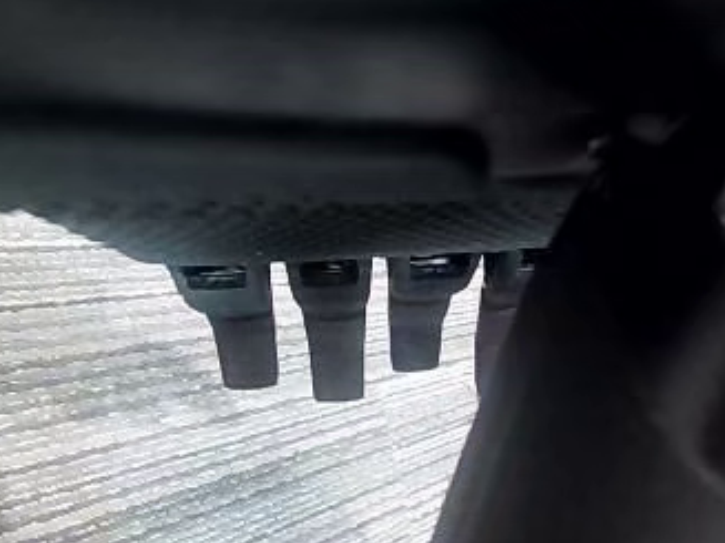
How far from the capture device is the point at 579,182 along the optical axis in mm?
69

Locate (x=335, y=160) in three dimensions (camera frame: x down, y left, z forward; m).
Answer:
(-0.011, 0.003, 0.066)

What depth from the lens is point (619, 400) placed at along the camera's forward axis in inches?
2.37

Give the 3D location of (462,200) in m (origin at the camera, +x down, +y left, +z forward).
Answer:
(-0.008, -0.011, 0.074)

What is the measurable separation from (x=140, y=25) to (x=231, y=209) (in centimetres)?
2.6

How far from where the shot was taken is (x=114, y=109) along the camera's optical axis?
59mm

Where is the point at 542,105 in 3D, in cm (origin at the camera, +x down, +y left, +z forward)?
(-1.4, -1.6, 6.0)

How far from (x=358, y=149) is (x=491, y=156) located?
0.51 inches

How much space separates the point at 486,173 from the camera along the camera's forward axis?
0.069 meters

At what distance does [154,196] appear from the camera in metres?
0.071

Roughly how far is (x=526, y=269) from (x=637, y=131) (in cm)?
3.7

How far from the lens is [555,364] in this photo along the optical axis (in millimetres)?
66

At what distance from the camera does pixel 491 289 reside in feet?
0.435

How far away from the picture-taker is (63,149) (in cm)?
6.3

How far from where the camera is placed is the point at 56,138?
62 millimetres

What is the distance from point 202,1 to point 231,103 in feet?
0.033

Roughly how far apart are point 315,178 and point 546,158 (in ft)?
0.075
